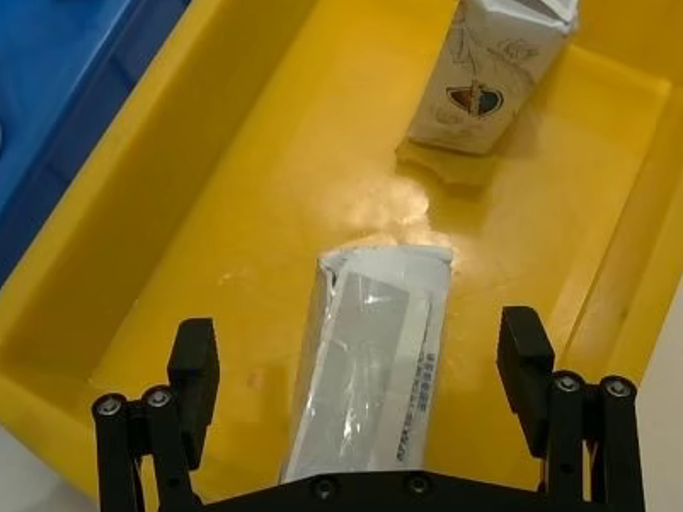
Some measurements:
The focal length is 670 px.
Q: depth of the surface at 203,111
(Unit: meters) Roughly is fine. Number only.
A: 0.25
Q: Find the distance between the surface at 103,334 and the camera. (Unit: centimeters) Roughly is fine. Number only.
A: 26
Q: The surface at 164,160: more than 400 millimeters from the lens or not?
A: No.
